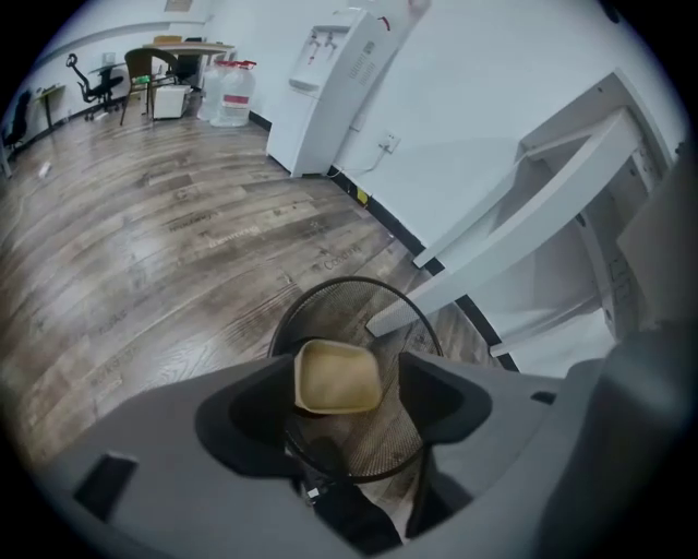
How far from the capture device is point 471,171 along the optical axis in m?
0.526

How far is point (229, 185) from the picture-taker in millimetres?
542

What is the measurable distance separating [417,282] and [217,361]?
0.791m

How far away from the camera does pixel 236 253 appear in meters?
0.421

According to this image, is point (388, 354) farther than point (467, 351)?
No

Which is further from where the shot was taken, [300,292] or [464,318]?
[464,318]

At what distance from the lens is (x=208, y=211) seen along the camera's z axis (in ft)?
1.451

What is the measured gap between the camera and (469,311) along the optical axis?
2.610 ft

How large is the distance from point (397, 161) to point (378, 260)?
0.505 m

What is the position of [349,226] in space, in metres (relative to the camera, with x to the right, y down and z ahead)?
(0.015, -0.231, 0.736)

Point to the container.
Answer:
(337, 377)

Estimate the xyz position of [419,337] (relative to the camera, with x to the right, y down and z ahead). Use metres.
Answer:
(0.268, 0.225, 0.555)

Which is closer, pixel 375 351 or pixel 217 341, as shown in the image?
pixel 217 341

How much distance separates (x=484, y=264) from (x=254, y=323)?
492mm

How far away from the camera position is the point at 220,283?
1.186 ft

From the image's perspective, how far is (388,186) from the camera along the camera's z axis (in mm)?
774

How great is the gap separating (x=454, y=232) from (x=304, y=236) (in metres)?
0.630

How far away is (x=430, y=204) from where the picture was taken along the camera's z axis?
27.67 inches
